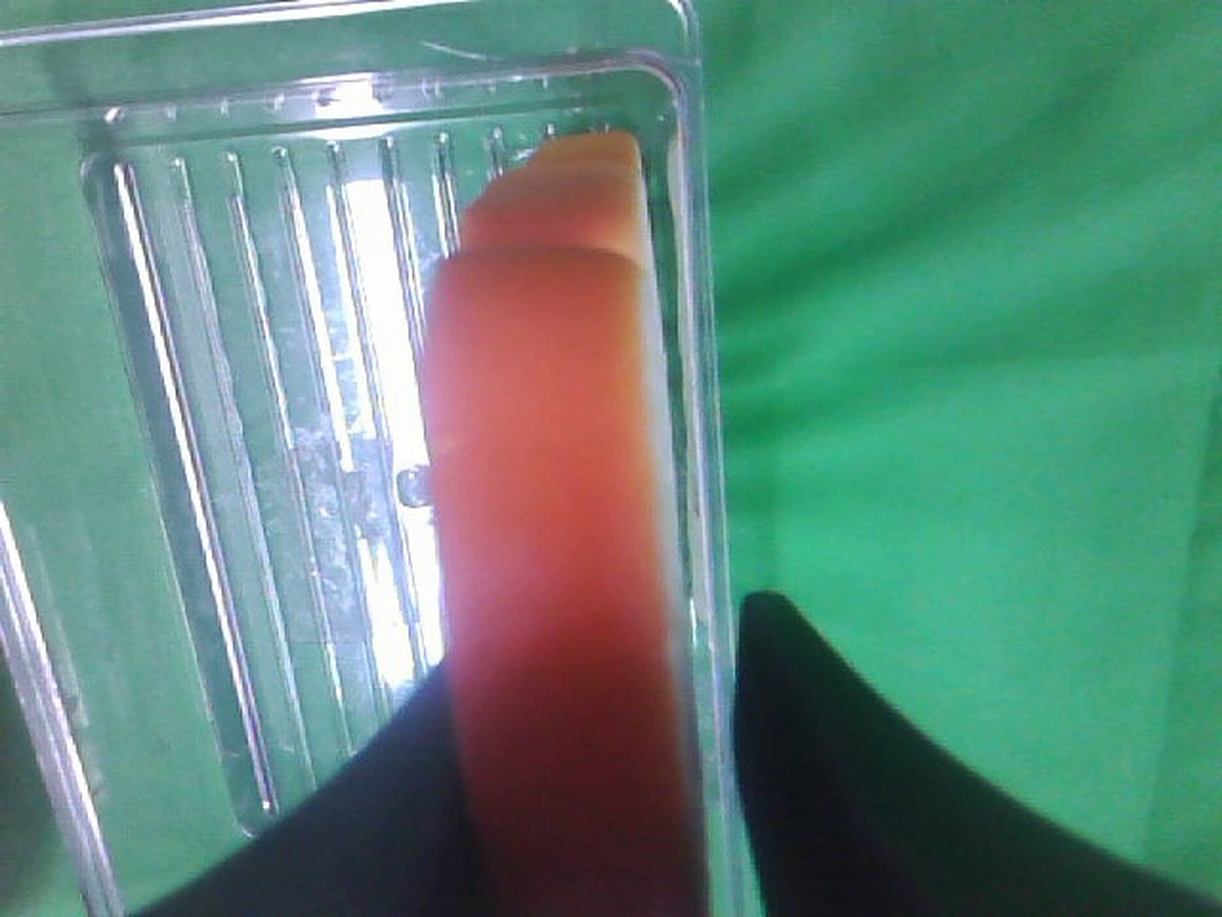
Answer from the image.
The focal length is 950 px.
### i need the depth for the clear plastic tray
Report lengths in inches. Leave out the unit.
8

